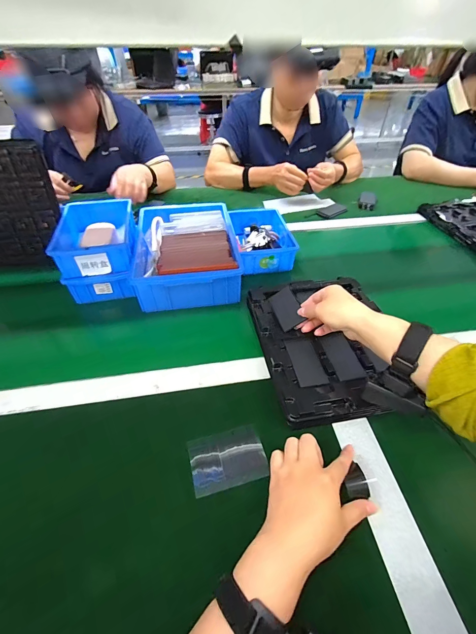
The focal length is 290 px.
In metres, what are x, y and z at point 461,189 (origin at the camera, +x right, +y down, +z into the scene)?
(0.758, -0.433, 0.992)

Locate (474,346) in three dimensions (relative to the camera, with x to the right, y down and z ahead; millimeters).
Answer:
(237, 30, 293)

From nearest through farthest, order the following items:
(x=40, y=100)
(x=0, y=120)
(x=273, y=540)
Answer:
1. (x=273, y=540)
2. (x=40, y=100)
3. (x=0, y=120)

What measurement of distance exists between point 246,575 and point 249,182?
0.962 meters

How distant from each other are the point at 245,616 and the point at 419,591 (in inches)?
7.18

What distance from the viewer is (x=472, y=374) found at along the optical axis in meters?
0.283

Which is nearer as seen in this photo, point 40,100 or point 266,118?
point 40,100

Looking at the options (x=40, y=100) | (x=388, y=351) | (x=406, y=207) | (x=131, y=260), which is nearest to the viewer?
(x=388, y=351)

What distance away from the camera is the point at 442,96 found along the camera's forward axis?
1029mm

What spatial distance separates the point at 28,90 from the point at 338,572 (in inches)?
42.44

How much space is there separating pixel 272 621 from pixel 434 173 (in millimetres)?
1283

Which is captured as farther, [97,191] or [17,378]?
[97,191]

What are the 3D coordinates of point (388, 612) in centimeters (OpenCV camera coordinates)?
(14.4, 28.3, 28.0)

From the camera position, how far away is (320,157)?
107.5 centimetres

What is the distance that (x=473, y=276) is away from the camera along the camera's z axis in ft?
2.367

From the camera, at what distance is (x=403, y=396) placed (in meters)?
0.341

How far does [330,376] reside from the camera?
42.9 cm

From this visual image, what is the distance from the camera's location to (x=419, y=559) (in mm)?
301

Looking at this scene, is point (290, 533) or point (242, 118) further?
point (242, 118)

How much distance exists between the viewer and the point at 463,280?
0.737 m

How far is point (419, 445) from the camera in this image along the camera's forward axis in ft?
1.226

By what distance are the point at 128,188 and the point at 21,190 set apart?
0.234 m

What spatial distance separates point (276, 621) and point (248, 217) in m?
0.728
